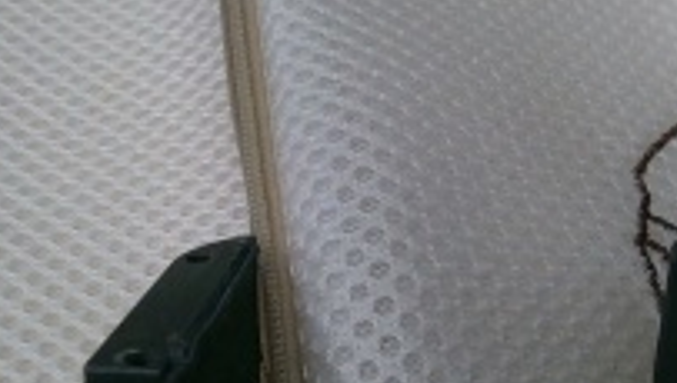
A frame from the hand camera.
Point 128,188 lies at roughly 12.4 centimeters from the camera.
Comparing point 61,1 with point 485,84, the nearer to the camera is point 485,84.
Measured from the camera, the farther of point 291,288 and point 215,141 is point 215,141.
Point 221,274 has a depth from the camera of 8.6 centimeters.
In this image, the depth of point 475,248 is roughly 9.8 centimeters.
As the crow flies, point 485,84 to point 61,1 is 9.2 centimeters.
